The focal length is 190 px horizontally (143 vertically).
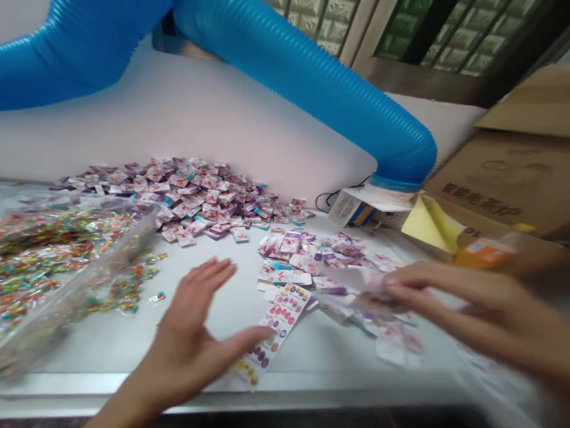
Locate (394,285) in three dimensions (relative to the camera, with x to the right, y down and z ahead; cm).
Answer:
(9.6, 8.6, 18.2)

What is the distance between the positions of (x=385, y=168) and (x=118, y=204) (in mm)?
815

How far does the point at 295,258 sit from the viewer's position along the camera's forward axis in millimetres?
481

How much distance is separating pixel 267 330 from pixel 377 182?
2.145 ft

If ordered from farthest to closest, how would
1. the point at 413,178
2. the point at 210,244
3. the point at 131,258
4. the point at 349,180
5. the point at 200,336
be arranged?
1. the point at 349,180
2. the point at 413,178
3. the point at 210,244
4. the point at 131,258
5. the point at 200,336

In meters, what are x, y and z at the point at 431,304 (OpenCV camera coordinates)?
(0.114, 0.095, 0.165)

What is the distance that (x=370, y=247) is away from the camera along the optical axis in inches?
27.59

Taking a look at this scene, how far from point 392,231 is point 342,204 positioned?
250 millimetres

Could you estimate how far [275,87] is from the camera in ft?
1.597

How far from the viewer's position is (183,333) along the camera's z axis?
0.144 m

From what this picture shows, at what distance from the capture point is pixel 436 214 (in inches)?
27.81

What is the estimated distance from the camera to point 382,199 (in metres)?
0.670

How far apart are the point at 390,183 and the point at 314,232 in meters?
0.316

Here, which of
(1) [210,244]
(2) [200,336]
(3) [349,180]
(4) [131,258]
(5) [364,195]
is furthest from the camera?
(3) [349,180]

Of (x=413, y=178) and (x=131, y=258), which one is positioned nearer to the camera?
(x=131, y=258)

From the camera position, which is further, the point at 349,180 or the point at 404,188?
the point at 349,180

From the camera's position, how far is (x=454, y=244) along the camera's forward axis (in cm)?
67.3

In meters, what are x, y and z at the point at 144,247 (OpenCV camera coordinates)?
(-0.362, 0.114, 0.438)

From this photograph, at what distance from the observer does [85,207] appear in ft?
1.527

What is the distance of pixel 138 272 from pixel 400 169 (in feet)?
2.563

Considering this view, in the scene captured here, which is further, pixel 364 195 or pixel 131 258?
pixel 364 195

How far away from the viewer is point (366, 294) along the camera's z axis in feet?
0.608

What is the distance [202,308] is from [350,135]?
632 millimetres
